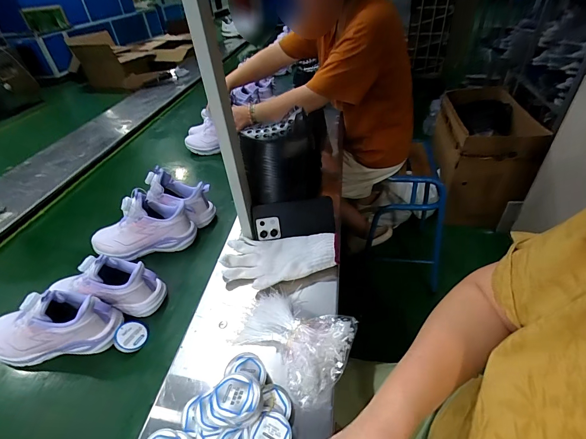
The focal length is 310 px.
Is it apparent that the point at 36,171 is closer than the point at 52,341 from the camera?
No

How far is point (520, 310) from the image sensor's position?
0.289 metres

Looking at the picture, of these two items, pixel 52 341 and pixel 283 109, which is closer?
pixel 52 341

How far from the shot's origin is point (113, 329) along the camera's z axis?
19.54 inches

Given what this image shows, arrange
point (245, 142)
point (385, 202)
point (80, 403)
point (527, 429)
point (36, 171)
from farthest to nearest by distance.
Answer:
point (385, 202) → point (36, 171) → point (245, 142) → point (80, 403) → point (527, 429)

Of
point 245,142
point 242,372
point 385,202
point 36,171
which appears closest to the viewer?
point 242,372

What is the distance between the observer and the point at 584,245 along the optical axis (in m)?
0.229

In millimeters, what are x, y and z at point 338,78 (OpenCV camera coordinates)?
(121, -375, 823)

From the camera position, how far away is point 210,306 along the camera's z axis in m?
0.524

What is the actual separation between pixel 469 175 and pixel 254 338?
134.3 cm

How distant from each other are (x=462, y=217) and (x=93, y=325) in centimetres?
160.8

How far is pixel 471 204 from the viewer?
1.492 m

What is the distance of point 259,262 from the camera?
57.2 centimetres

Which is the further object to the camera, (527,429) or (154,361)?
(154,361)

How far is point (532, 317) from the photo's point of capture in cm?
27.9

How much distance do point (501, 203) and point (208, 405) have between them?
61.62 inches

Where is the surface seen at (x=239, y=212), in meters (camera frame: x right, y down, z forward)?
(-0.104, -0.014, 0.600)

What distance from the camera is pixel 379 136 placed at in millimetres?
1001

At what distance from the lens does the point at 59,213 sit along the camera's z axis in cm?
81.5

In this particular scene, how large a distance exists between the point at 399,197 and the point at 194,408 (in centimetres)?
136.7

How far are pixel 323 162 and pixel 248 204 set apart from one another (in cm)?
66.6

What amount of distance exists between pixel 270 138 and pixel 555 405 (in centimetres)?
52.0

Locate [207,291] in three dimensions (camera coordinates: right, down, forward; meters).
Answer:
(-0.153, 0.129, 0.553)
